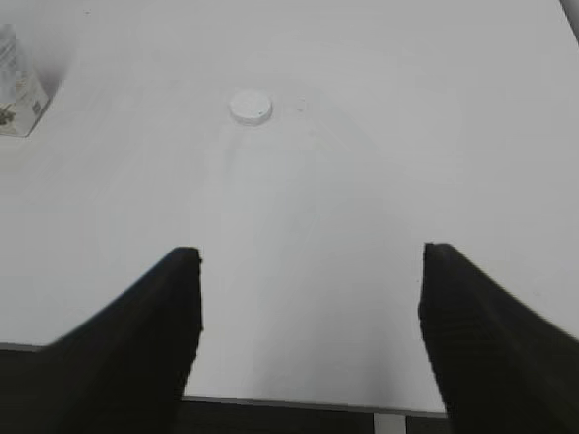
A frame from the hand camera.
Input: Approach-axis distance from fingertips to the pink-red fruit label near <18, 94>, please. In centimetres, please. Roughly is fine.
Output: About 32 centimetres.
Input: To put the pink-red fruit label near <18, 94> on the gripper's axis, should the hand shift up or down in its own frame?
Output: Down.
